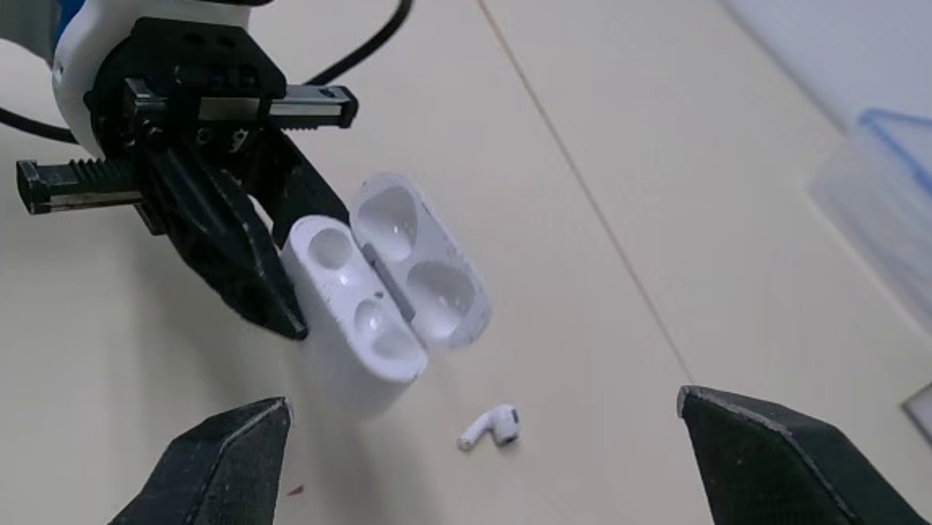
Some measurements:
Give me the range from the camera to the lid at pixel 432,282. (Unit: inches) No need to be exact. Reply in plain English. The estimated depth of the lid at pixel 432,282 from the camera is 6in.
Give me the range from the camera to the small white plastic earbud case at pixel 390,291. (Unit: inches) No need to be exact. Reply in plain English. The estimated depth of the small white plastic earbud case at pixel 390,291 from the camera is 6in.
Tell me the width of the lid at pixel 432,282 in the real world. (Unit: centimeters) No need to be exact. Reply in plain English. From the image, the width of the lid at pixel 432,282 is estimated at 2cm.
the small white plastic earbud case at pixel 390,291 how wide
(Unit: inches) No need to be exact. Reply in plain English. A gripper closing on the small white plastic earbud case at pixel 390,291 needs an opening of about 2in.
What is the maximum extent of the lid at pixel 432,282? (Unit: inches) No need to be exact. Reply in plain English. The actual length of the lid at pixel 432,282 is close to 2in.
